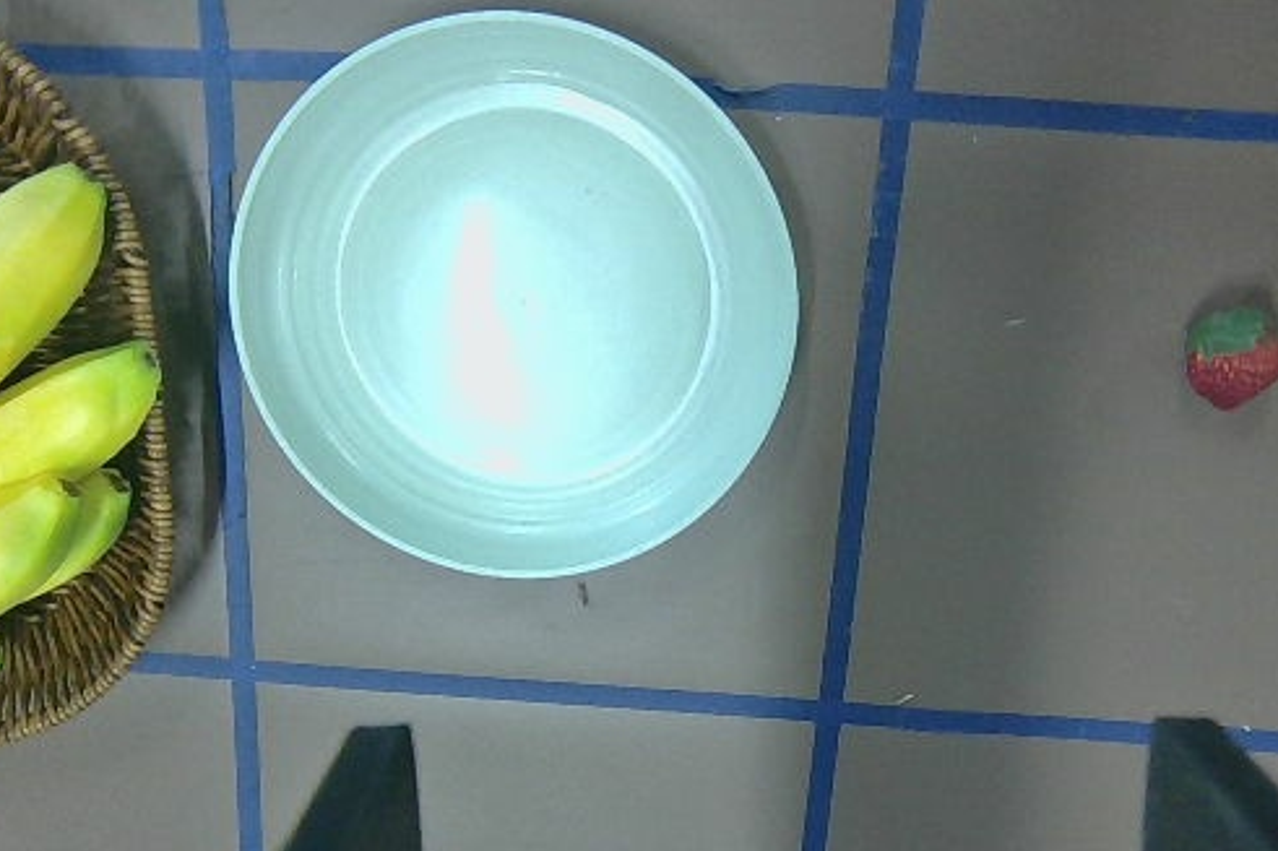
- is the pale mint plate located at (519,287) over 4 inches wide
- Yes
